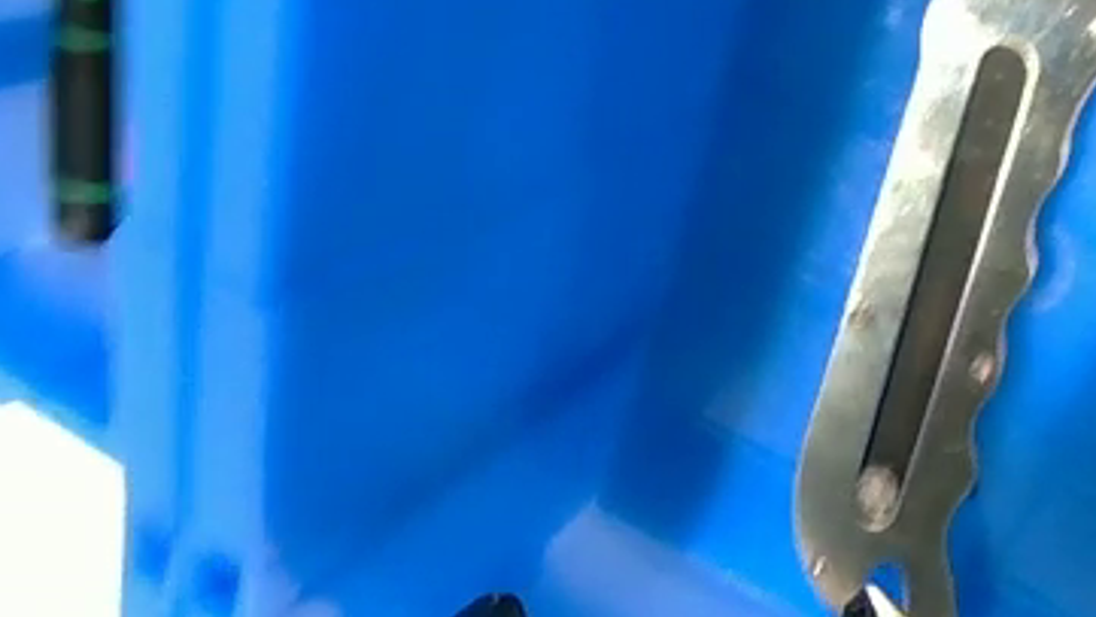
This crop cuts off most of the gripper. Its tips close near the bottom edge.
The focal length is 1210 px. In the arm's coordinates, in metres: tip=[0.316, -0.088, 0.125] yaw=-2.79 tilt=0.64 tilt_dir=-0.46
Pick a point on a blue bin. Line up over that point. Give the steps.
Blue bin: pixel (523, 13)
Where the gripper would land: (905, 387)
Gap right in the picture ≈ -0.027 m
Gap up in the picture ≈ 0.069 m
Picture right, in the arm's axes = (cos(yaw), sin(yaw)) = (cos(-2.79), sin(-2.79)) = (-0.939, -0.344)
Picture up, in the arm's axes = (-sin(yaw), cos(yaw)) = (0.344, -0.939)
Move = gap right × picture right + gap up × picture up = -0.027 × (-0.939, -0.344) + 0.069 × (0.344, -0.939) = (0.049, -0.056) m
Goal = tip + move = (0.316, -0.088) + (0.049, -0.056) = (0.365, -0.144) m
Distance to move = √(0.049² + (-0.056)²) = 0.074 m
Lined up before moving (within 0.02 m)? 0.074 ≥ 0.02, so no
